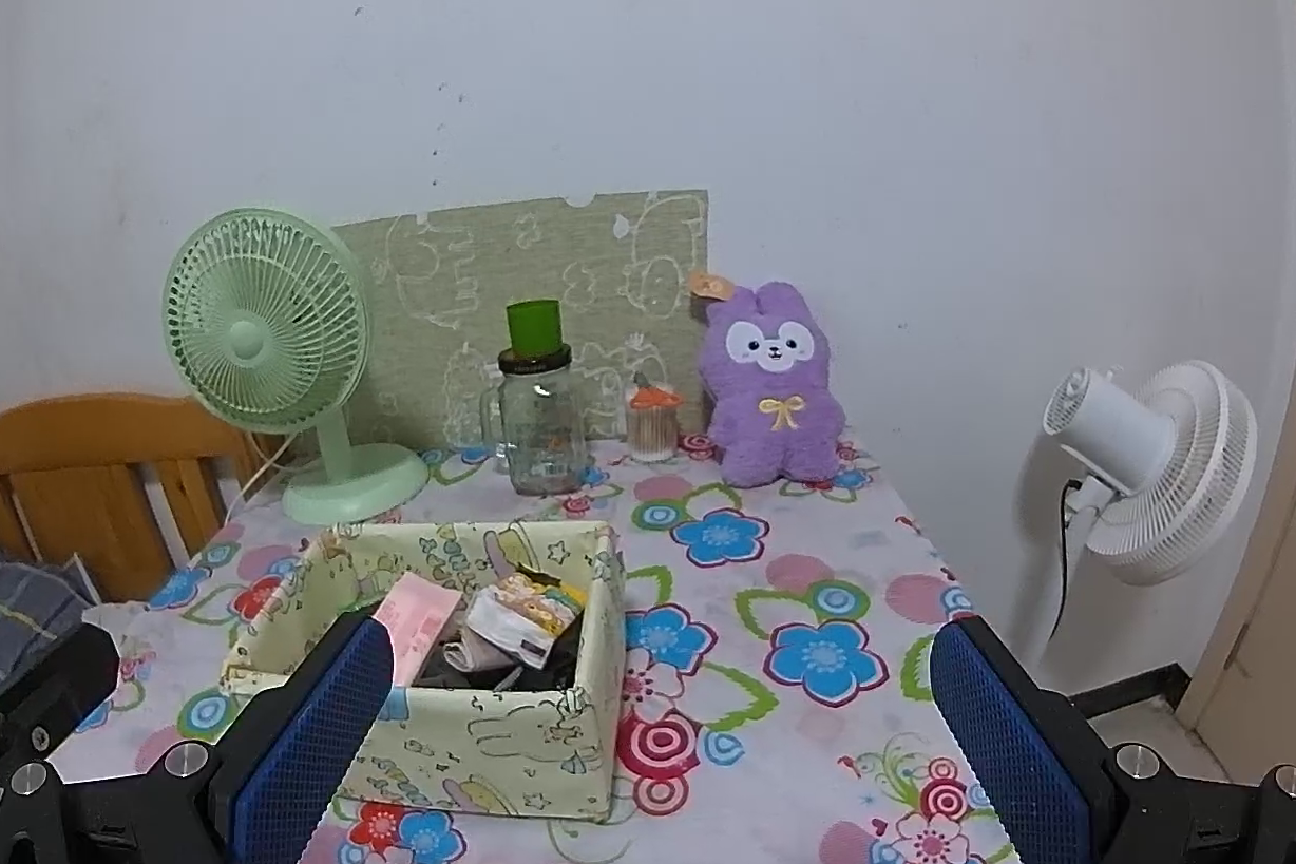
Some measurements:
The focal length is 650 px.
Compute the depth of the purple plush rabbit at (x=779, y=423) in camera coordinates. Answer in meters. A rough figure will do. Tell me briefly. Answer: The camera sees the purple plush rabbit at (x=779, y=423) at a depth of 0.62 m.
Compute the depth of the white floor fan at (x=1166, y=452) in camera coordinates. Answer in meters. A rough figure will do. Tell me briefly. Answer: The camera sees the white floor fan at (x=1166, y=452) at a depth of 0.58 m.
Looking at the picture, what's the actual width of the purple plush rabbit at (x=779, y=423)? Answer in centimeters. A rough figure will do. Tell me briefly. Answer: Measured across, the purple plush rabbit at (x=779, y=423) comes to 12 cm.
